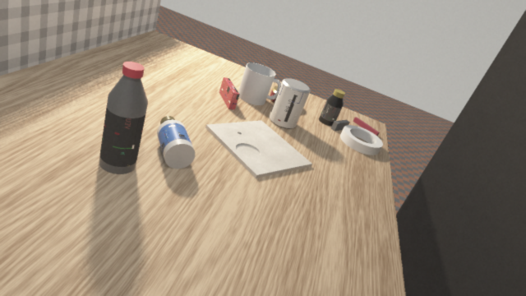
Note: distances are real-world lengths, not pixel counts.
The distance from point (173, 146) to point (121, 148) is 89 mm.
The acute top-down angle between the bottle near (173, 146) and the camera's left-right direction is 67 deg.
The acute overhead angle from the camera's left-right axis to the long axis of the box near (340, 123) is 40 deg.
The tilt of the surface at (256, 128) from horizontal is 0 deg.
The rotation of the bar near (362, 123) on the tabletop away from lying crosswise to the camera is 50 deg.
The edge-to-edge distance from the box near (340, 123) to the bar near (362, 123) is 80 mm.
